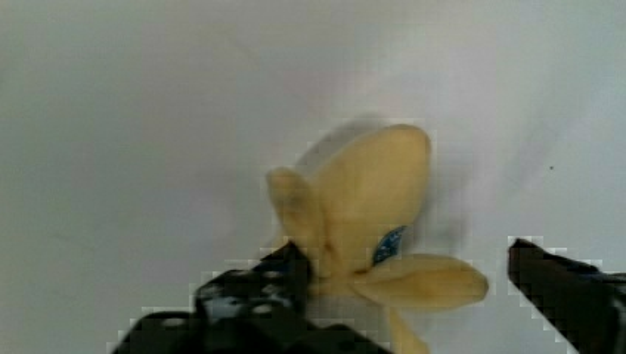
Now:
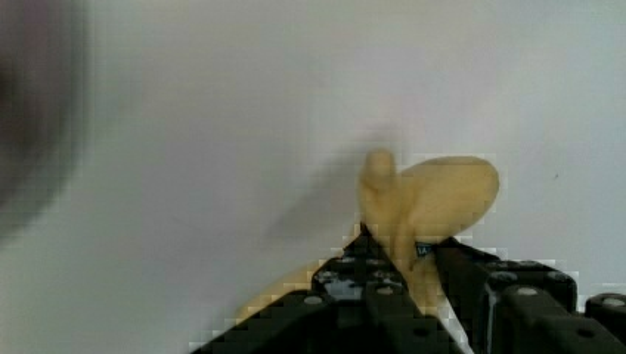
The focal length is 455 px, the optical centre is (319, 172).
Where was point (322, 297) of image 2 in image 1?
on the gripper
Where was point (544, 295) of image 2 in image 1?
on the gripper
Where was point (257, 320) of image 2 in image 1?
on the gripper
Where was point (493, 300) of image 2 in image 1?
on the gripper
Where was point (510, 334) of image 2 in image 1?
on the gripper
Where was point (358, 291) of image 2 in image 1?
on the gripper
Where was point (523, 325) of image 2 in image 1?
on the gripper
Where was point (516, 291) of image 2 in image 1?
on the gripper
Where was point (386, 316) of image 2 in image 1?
on the gripper
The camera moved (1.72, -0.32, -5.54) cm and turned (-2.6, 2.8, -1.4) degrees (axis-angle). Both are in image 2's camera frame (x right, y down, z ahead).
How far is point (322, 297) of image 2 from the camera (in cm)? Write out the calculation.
Match in image 1: it moves with the camera, so can't triangulate
Estimated depth ≈ 11.0 cm
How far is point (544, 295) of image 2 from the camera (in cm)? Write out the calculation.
Match in image 1: it moves with the camera, so can't triangulate
Estimated depth ≈ 11.3 cm
